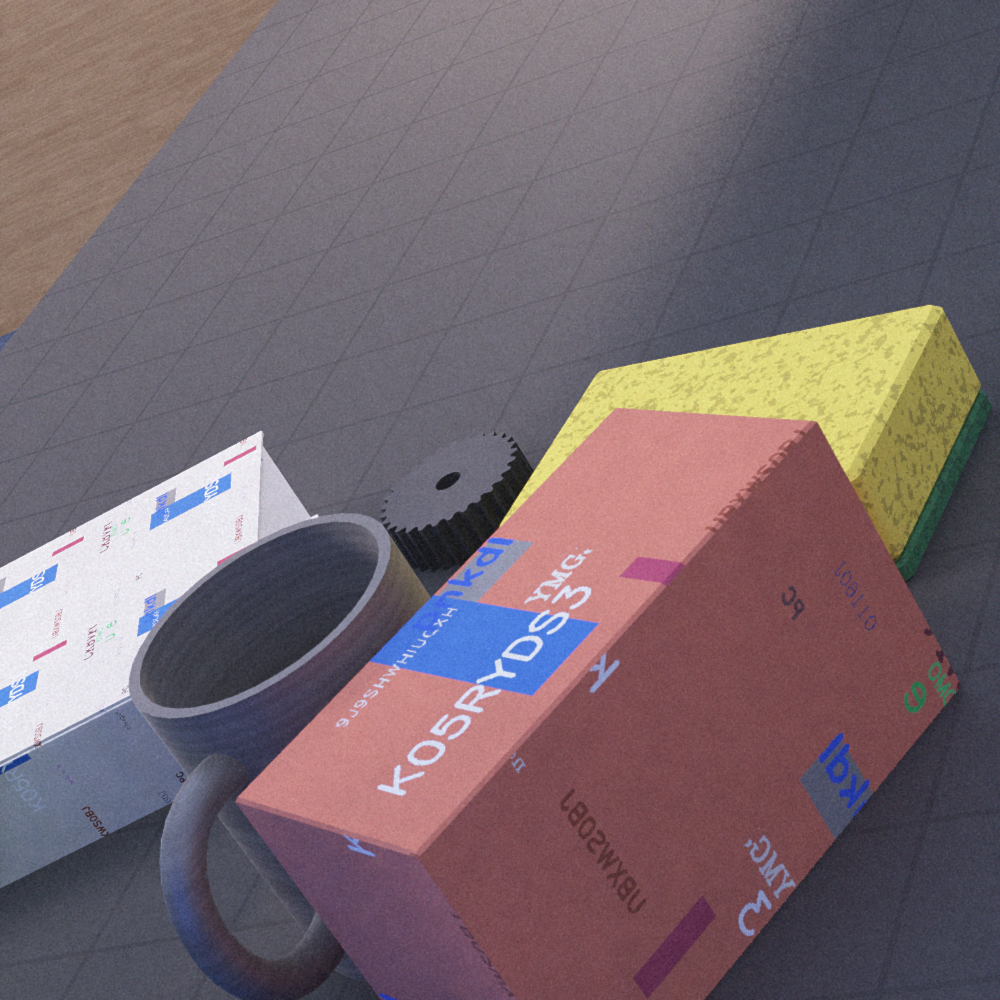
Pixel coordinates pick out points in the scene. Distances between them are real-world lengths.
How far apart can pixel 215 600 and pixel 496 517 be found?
5.56 inches

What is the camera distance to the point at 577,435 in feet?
2.230

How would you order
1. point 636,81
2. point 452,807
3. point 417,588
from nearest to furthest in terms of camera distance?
point 452,807 → point 417,588 → point 636,81

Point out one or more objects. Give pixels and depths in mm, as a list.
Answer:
- gear [455, 500]: 728 mm

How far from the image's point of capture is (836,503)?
53.9cm

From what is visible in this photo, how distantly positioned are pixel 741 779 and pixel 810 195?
325mm

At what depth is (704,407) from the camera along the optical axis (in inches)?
25.85

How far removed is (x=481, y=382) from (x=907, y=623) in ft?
0.950

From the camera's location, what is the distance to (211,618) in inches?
23.75

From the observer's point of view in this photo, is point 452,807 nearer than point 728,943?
Yes

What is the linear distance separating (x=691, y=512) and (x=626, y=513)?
18mm

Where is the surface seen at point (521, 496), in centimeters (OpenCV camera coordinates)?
(0.6, -0.1, 66.8)

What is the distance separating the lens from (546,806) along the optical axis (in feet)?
1.628

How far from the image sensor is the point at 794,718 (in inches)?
21.09

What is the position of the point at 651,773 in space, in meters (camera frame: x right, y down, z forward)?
(0.030, 0.055, 0.512)

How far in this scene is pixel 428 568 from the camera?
0.737 m

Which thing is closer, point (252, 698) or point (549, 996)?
point (549, 996)

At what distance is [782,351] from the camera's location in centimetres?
66.0
